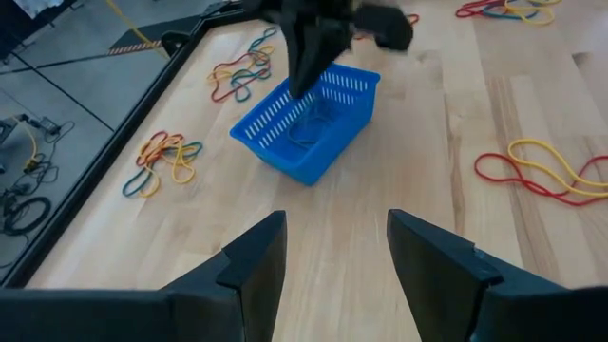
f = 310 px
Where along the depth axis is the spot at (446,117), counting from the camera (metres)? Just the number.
0.355

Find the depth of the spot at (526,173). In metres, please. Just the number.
0.286

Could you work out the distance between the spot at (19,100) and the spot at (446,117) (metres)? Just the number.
4.280

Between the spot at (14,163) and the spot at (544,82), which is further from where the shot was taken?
spot at (14,163)

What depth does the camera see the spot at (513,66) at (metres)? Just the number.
0.374

